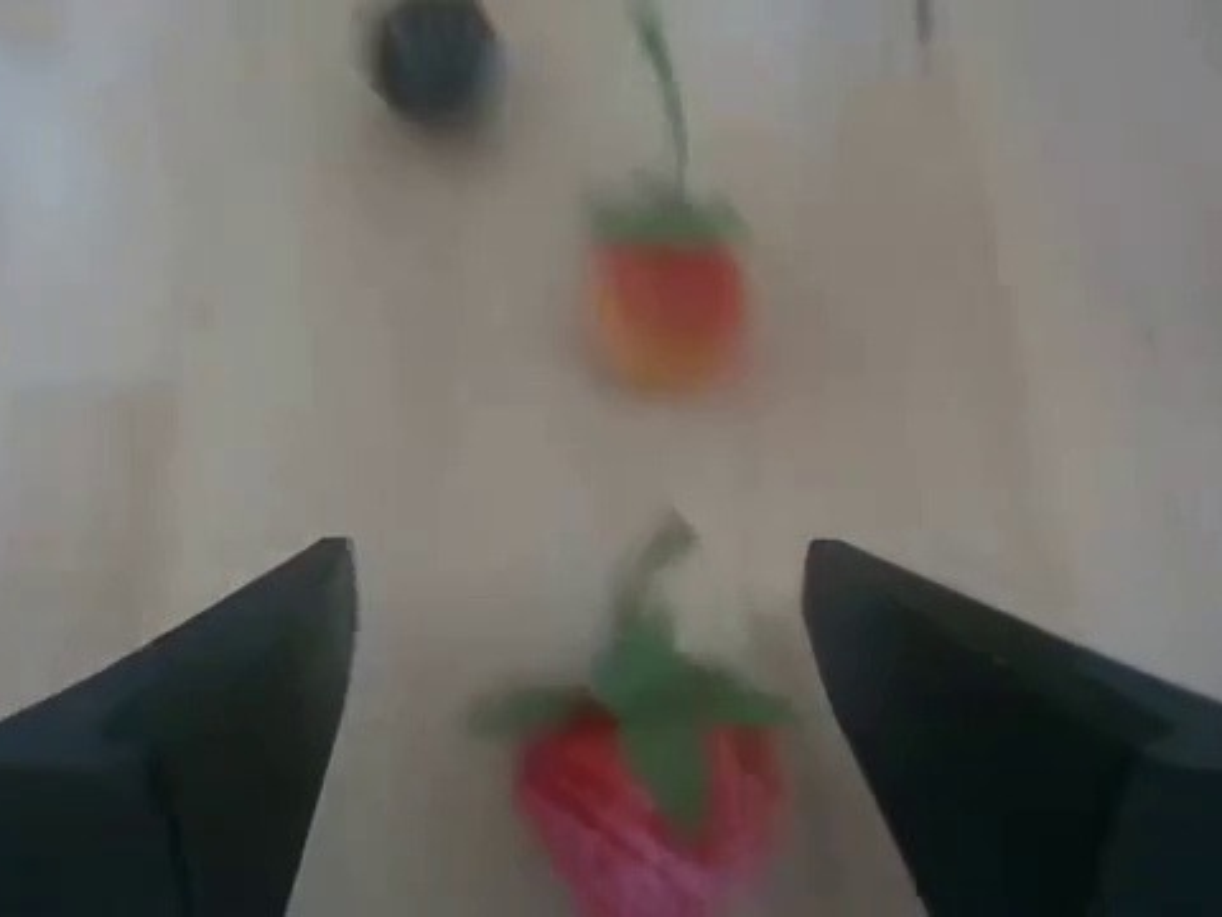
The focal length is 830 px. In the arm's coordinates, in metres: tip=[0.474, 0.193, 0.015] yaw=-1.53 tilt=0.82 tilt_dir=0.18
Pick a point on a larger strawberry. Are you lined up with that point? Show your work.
Larger strawberry: pixel (650, 762)
Spot straight below the gripper: (595, 626)
Error right in the image ≈ 0.007 m
Error up in the image ≈ -0.020 m
Image right, in the arm's axes = (cos(yaw), sin(yaw)) = (cos(-1.53), sin(-1.53)) = (0.041, -0.999)
Image up, in the arm's axes = (-sin(yaw), cos(yaw)) = (0.999, 0.041)
Move = error right · image right + error up · image up = 0.007 · (0.041, -0.999) + (-0.020) · (0.999, 0.041) = (-0.020, -0.008) m
Target = tip + move = (0.474, 0.193) + (-0.020, -0.008) = (0.454, 0.185) m
Distance to move = √((-0.020)² + (-0.008)²) = 0.022 m
Lined up (within 0.02 m)? 0.022 ≥ 0.02, so no
